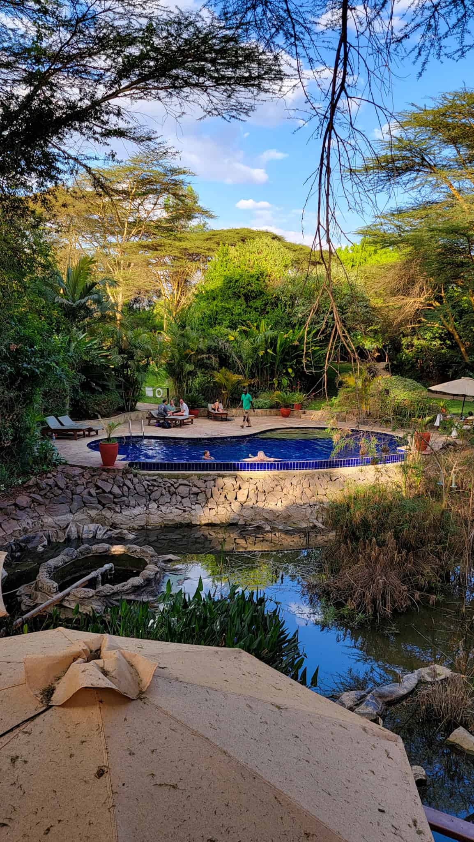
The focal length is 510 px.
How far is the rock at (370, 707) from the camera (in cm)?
462.5
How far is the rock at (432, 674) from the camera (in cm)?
536.7
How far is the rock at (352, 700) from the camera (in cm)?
485.5
